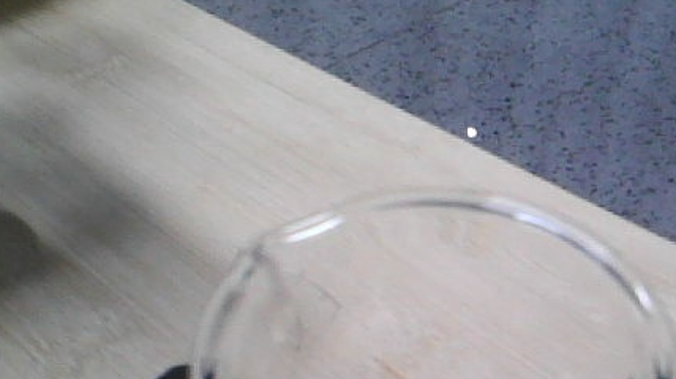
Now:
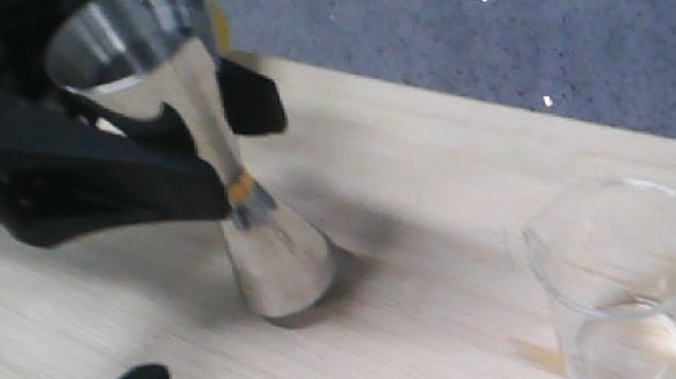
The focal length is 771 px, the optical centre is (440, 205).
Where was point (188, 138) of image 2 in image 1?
moved
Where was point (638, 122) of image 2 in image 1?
[590, 196]
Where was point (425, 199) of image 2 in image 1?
[208, 194]
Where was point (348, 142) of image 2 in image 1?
[145, 86]
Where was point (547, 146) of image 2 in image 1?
[436, 174]
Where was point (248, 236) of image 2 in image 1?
out of view
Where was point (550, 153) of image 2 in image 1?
[436, 186]
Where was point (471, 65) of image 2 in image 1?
[386, 62]
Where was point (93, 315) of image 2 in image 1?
out of view
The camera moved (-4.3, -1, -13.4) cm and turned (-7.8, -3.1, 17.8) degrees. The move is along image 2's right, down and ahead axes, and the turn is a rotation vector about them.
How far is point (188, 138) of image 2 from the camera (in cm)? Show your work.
Match in image 1: it moved, so can't triangulate
Depth by eye ~ 22.4 cm
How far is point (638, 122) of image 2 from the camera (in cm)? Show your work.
Match in image 1: (590, 196)
Lens distortion: small
With the camera's turn undone = (590, 196) rotated by (7.8, 3.1, -17.8) degrees = (609, 38)
Shift in y = 38 - 122 = -84 px
Pixels from centre = 38 - 205 = -167 px
Depth = (focal length * move down - pixels from centre * move ahead) / shift = (771 * (-1) - (-167) * (-13.4)) / (-84) = (-771 - 2237.8) / (-84) = -3008.8 / (-84) = 35.8 cm
